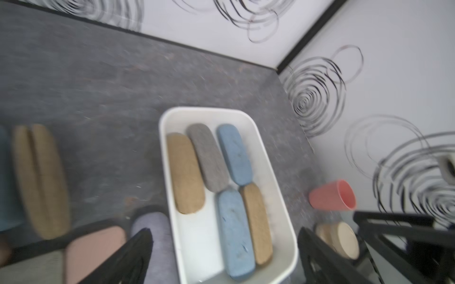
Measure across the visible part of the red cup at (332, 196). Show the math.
Physical span ≈ 7.9 cm
Opposite edges: (332, 181), (332, 210)
Span in pixels = 210 − 181 = 29 px
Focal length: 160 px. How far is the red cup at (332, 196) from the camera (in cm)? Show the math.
Depth = focal length × physical span / span in pixels = 160 × 7.9 / 29 = 43.6 cm
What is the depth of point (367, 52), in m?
0.537
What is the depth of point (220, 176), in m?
0.359
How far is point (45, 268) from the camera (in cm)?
19.9
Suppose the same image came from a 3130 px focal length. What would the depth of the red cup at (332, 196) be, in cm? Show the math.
Depth = focal length × physical span / span in pixels = 3130 × 7.9 / 29 = 852.7 cm
